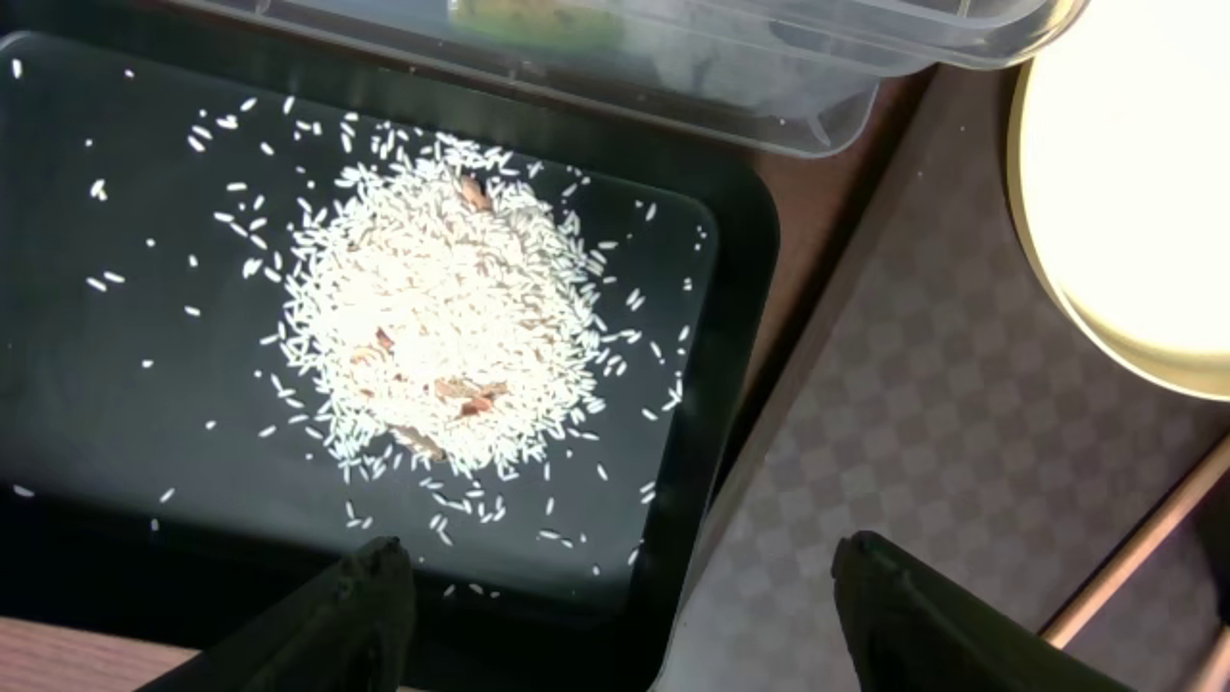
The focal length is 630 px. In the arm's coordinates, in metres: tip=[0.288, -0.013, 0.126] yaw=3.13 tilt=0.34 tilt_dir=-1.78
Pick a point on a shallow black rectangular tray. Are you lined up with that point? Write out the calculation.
Shallow black rectangular tray: at (168, 587)
Going straight down, the gripper lands at: (591, 393)
Offset right in the picture ≈ -0.150 m
Offset up in the picture ≈ -0.069 m
Picture right, in the arm's axes = (cos(yaw), sin(yaw)) = (cos(3.13), sin(3.13)) = (-1.000, 0.012)
Picture up, in the arm's axes = (-sin(yaw), cos(yaw)) = (-0.012, -1.000)
Move = offset right * picture right + offset up * picture up = -0.150 * (-1.000, 0.012) + (-0.069) * (-0.012, -1.000) = (0.151, 0.067) m
Target = tip + move = (0.288, -0.013) + (0.151, 0.067) = (0.439, 0.054) m
Length of the move = sqrt(0.151^2 + 0.067^2) = 0.165 m
Lined up (within 0.02 m)? 0.165 >= 0.02, so no
